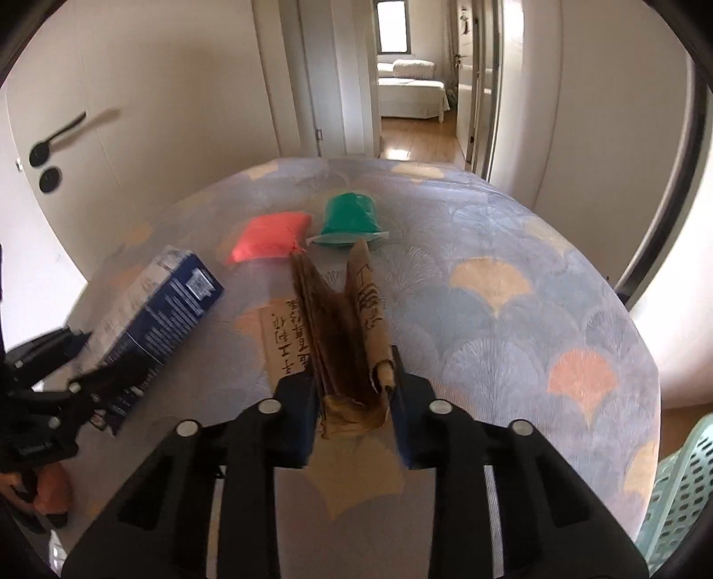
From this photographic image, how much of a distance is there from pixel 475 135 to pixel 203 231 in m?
2.16

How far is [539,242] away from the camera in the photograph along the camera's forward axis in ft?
0.60

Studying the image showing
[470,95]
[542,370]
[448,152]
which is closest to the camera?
[542,370]

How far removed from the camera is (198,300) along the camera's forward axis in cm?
15.6

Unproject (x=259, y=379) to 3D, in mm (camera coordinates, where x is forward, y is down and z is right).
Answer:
(140, 50, -54)

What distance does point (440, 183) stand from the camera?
24.4 centimetres

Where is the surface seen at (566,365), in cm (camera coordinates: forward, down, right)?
(12.1, 4.4, 12.3)

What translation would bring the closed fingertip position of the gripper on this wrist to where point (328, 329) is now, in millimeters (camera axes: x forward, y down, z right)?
(-16, -20, -13)

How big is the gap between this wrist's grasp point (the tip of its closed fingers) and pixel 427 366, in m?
0.04

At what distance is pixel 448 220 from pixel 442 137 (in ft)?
9.37

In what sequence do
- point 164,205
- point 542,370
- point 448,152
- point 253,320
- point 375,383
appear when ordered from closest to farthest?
1. point 375,383
2. point 542,370
3. point 253,320
4. point 164,205
5. point 448,152

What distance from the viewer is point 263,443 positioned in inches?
2.39

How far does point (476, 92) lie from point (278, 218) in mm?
2159

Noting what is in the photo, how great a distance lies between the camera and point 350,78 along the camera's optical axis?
157.7cm

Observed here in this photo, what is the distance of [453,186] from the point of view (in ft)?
0.78

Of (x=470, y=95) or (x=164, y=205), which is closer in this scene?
(x=164, y=205)

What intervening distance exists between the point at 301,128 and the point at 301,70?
51.3 centimetres

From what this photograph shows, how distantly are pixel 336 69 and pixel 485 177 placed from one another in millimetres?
1542

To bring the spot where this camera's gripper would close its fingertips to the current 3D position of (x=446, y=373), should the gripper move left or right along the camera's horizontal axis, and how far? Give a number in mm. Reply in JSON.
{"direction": "right", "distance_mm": 46}

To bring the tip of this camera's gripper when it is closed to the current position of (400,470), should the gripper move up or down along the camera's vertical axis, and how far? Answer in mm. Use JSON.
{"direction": "down", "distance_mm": 46}

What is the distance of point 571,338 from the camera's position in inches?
5.15

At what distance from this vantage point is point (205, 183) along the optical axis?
662mm

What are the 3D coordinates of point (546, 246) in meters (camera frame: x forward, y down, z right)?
(0.181, -0.035, 0.154)

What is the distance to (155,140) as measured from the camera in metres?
0.45

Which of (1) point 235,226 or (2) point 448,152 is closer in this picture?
(1) point 235,226

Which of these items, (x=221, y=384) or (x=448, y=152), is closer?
(x=221, y=384)

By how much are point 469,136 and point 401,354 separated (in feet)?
7.91
